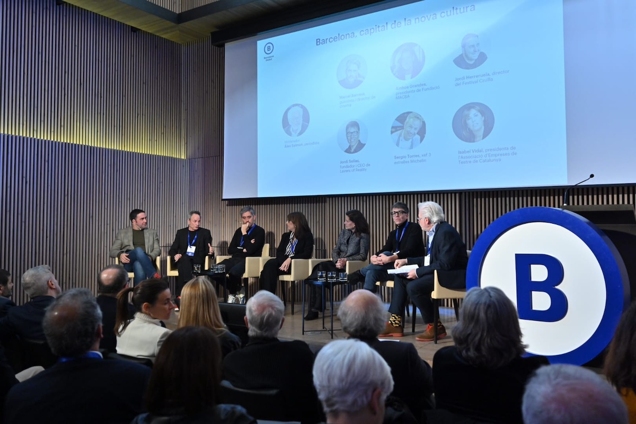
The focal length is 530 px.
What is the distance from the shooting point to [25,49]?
7219 millimetres

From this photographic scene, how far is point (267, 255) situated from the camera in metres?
7.89

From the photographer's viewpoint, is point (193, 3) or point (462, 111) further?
point (193, 3)

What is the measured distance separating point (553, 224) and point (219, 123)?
21.1 ft

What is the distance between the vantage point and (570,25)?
5.48 metres

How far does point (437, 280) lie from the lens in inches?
181

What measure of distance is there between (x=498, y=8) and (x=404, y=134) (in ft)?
5.71

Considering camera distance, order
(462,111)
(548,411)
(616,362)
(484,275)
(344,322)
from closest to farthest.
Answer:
1. (548,411)
2. (616,362)
3. (344,322)
4. (484,275)
5. (462,111)

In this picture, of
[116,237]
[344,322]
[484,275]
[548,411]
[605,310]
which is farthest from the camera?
[116,237]

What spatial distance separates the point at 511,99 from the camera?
5781 millimetres

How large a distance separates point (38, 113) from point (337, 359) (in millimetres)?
7435

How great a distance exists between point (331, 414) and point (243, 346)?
1939 mm

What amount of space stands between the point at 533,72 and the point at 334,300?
3.86m

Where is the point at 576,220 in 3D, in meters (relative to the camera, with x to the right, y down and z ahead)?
(1.54, 0.05, 3.15)

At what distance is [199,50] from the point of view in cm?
895

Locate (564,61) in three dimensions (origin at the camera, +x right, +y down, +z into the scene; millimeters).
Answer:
(2572, -1572, 5496)

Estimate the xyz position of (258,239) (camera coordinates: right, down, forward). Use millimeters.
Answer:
(-817, 381, 7223)

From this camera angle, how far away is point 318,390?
1.29 metres

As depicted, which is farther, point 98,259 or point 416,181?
point 98,259

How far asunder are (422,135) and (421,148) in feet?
0.51

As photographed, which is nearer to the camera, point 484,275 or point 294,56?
point 484,275

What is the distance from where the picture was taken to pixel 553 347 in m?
3.17

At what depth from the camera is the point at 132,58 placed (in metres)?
8.47
